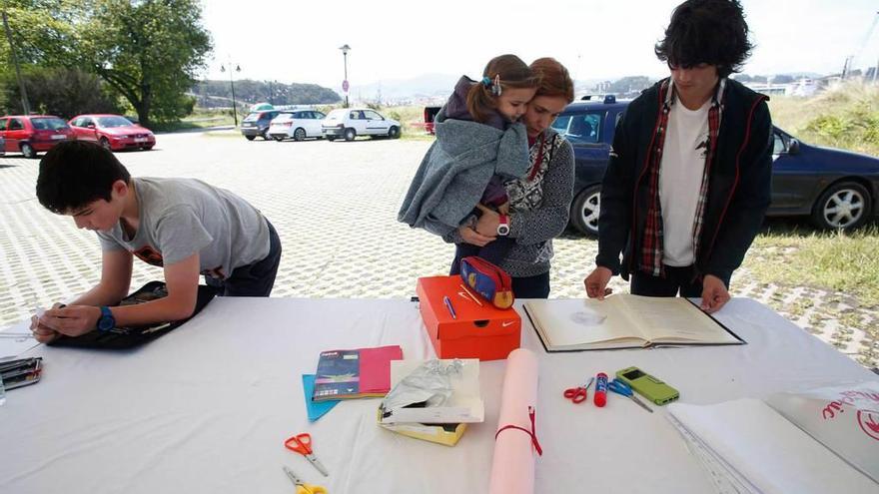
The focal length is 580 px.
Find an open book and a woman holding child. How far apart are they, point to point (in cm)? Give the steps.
Open book: pixel (624, 323), depth ≈ 150.6 cm
Woman holding child: pixel (529, 192), depth ≈ 176.2 cm
Difference across the image ≈ 42.1 cm
Depth difference = 176.2 − 150.6 = 25.6 cm
Distance = √(difference across the image² + depth difference²) = √(42.1² + 25.6²) = 49.3 cm
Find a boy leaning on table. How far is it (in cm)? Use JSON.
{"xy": [151, 237], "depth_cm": 158.3}
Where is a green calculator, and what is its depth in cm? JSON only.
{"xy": [647, 385], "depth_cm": 125.0}
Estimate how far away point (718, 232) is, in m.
1.661
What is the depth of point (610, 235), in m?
1.765
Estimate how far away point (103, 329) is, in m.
1.476
